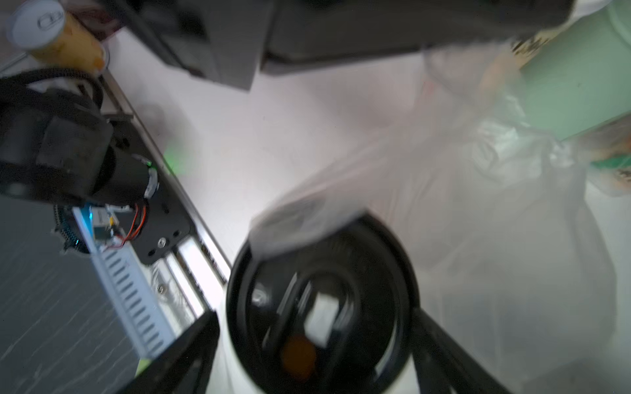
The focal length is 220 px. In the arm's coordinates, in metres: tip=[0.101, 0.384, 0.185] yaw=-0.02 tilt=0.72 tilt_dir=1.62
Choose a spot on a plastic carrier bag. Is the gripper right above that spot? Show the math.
Plastic carrier bag: at (472, 184)
Where the gripper would land: (323, 280)
Gap right in the picture ≈ 0.193 m
Gap up in the picture ≈ 0.113 m
Picture right, in the arm's axes = (cos(yaw), sin(yaw)) = (cos(-0.02), sin(-0.02)) = (1.000, -0.020)
Picture up, in the arm's axes = (-sin(yaw), cos(yaw)) = (0.020, 1.000)
Move = gap right × picture right + gap up × picture up = 0.193 × (1.000, -0.020) + 0.113 × (0.020, 1.000) = (0.195, 0.109) m
New position = tip + move = (0.101, 0.384) + (0.195, 0.109) = (0.296, 0.493) m
Distance to move = √(0.195² + 0.109²) = 0.223 m
Lined up (within 0.02 m)? 0.223 ≥ 0.02, so no
